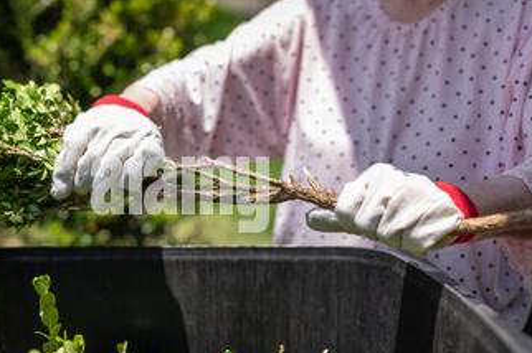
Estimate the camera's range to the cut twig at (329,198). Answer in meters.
Approx. 1.606 m.

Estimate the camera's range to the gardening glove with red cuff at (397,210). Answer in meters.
Approx. 1.547 m.

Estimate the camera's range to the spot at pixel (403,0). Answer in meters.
Approx. 1.991 m.

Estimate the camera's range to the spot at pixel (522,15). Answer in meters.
Approx. 1.862 m.

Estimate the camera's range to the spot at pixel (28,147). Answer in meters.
Approx. 1.663 m.

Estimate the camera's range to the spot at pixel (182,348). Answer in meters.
Approx. 1.611 m.

